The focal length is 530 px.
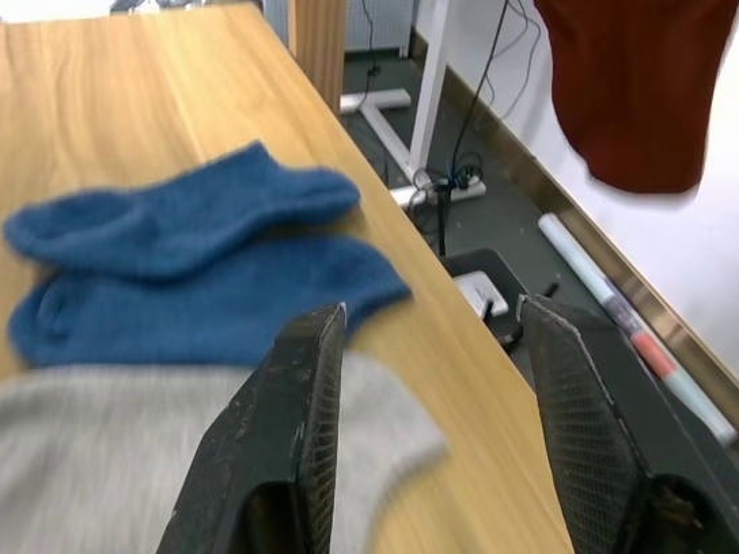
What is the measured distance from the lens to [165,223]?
0.960 feet

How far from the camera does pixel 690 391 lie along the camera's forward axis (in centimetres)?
102.6

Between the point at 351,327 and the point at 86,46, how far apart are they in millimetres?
360

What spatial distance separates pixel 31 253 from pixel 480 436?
223mm

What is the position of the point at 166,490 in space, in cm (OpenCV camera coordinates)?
(-7.5, 7.9, 20.0)

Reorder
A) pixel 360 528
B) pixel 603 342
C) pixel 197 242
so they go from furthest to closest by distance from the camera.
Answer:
pixel 197 242, pixel 360 528, pixel 603 342

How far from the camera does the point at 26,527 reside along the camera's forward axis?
0.185m

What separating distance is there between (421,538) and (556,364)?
0.155 m

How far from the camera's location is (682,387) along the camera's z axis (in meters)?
1.037

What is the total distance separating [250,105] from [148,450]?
27.3 centimetres

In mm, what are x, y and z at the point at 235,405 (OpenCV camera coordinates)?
(-17, 17, 70)

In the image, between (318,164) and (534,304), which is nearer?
(534,304)

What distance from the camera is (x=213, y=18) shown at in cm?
49.3

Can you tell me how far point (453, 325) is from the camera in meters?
0.277

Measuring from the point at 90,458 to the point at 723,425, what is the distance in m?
1.126

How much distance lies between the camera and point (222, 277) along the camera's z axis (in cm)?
27.3

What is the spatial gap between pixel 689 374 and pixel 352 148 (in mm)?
1008

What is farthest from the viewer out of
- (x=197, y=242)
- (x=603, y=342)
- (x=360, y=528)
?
(x=197, y=242)

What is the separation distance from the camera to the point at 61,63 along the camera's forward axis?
0.416 m

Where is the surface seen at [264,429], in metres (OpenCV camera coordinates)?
(-0.013, 0.018, 0.064)

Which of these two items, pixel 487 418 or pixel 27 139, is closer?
pixel 487 418

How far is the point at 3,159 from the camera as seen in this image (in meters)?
0.332

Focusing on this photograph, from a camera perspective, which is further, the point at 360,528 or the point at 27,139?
the point at 27,139
